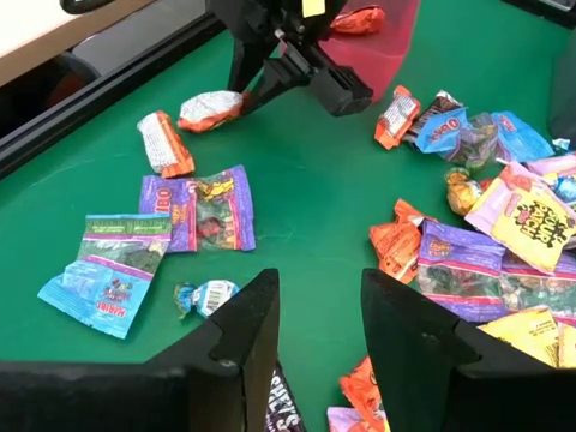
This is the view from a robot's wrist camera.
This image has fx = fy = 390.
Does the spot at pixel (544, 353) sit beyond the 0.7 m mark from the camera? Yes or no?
no
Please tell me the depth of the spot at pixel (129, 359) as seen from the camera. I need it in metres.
about 0.257 m
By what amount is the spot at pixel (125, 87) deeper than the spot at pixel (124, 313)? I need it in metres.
about 0.120 m
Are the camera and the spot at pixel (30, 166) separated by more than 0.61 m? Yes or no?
no
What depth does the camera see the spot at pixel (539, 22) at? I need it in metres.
about 0.552 m
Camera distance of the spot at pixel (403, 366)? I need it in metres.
about 0.075 m
